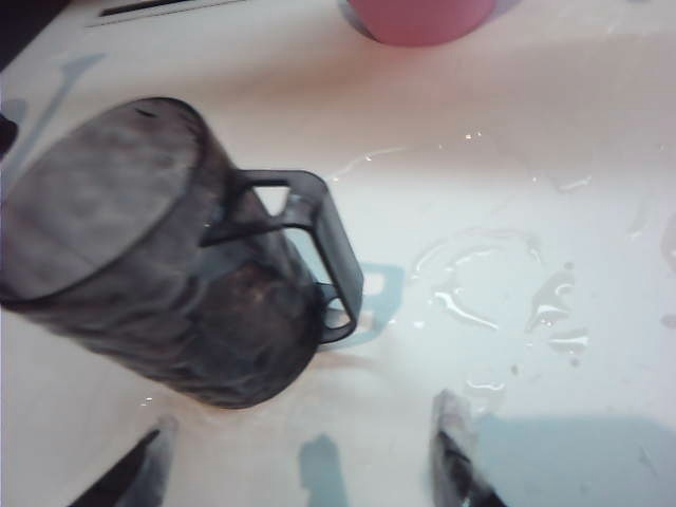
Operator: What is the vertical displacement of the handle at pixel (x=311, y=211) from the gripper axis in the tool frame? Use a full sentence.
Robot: In the wrist camera image, the vertical offset of the handle at pixel (x=311, y=211) from the gripper's pointing line is 2.4 centimetres up.
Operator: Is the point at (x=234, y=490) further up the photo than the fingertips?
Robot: No.
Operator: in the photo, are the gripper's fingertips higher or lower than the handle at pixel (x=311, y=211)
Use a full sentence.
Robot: In the photo, the gripper's fingertips appear lower than the handle at pixel (x=311, y=211).
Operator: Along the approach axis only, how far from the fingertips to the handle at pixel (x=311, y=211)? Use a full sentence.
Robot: The along-axis distance from the fingertips to the handle at pixel (x=311, y=211) works out to 5.3 centimetres.
